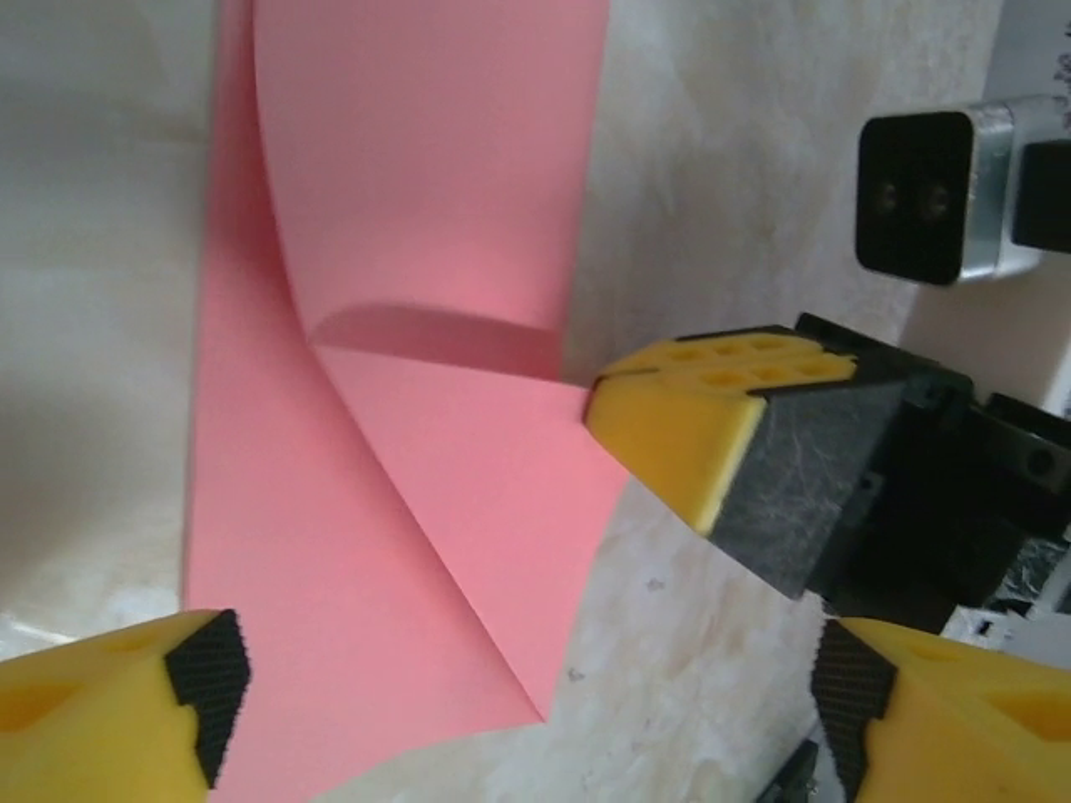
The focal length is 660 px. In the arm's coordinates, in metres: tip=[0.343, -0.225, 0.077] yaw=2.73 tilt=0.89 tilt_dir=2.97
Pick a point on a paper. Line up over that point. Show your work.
Paper: at (404, 497)
Going straight down, the gripper lands at: (290, 522)
Gap right in the picture ≈ 0.029 m
Gap up in the picture ≈ -0.004 m
Picture right, in the arm's axes = (cos(yaw), sin(yaw)) = (cos(2.73), sin(2.73)) = (-0.916, 0.400)
Picture up, in the arm's axes = (-sin(yaw), cos(yaw)) = (-0.400, -0.916)
Move = gap right · picture right + gap up · picture up = 0.029 · (-0.916, 0.400) + (-0.004) · (-0.400, -0.916) = (-0.025, 0.015) m
Target = tip + move = (0.343, -0.225) + (-0.025, 0.015) = (0.318, -0.210) m
Distance to move = √((-0.025)² + 0.015²) = 0.029 m
Lined up already (within 0.02 m)? 0.029 ≥ 0.02, so no
